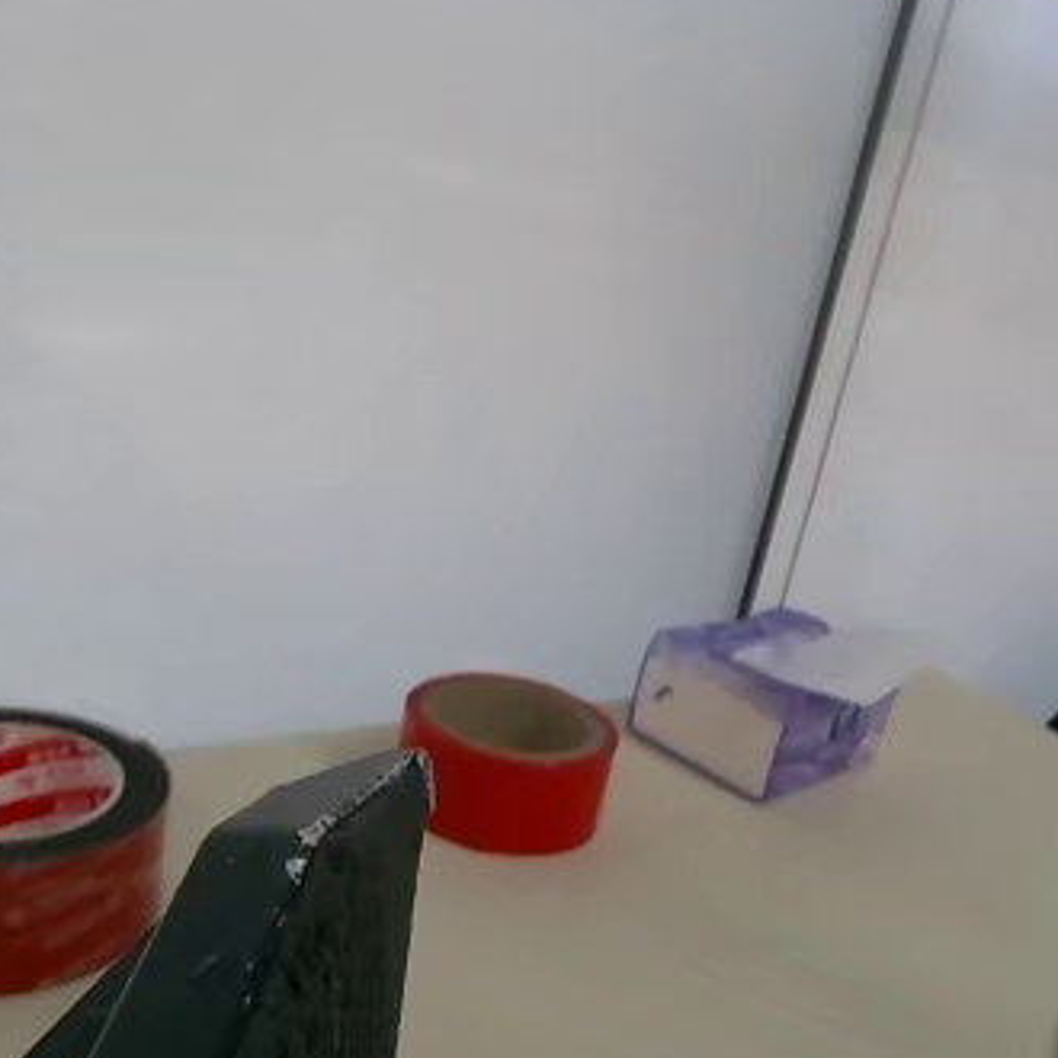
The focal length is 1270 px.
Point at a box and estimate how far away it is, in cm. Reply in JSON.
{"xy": [771, 703], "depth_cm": 64.7}
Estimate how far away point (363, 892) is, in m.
0.083
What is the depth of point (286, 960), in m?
0.068
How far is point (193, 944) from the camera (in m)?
0.068
